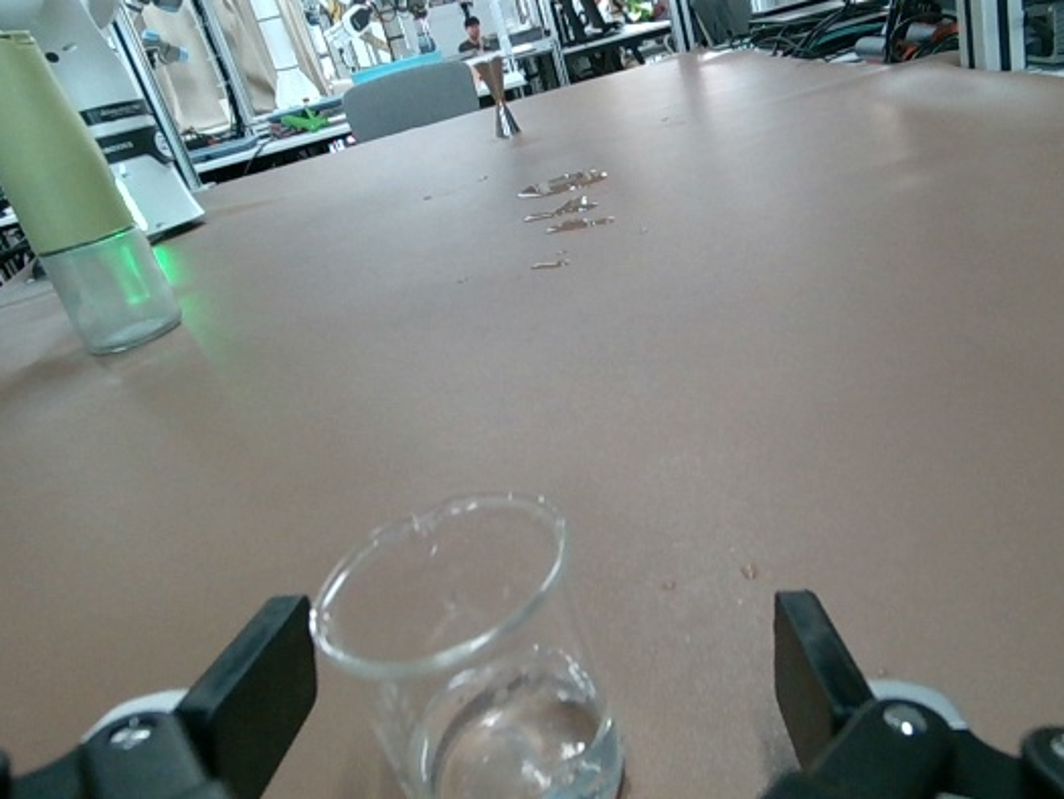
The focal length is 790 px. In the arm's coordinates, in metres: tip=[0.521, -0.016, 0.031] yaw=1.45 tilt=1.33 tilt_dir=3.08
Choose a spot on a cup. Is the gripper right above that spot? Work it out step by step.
Cup: at (466, 658)
Where the gripper would land: (592, 734)
Offset right in the image ≈ -0.031 m
Offset up in the image ≈ 0.021 m
Image right, in the arm's axes = (cos(yaw), sin(yaw)) = (cos(1.45), sin(1.45)) = (0.121, 0.993)
Image up, in the arm's axes = (-sin(yaw), cos(yaw)) = (-0.993, 0.121)
Move = offset right × image right + offset up × image up = -0.031 × (0.121, 0.993) + 0.021 × (-0.993, 0.121) = (-0.025, -0.028) m
Target = tip + move = (0.521, -0.016) + (-0.025, -0.028) = (0.496, -0.044) m
Distance to move = √((-0.025)² + (-0.028)²) = 0.038 m
Lined up (within 0.02 m)? 0.038 ≥ 0.02, so no
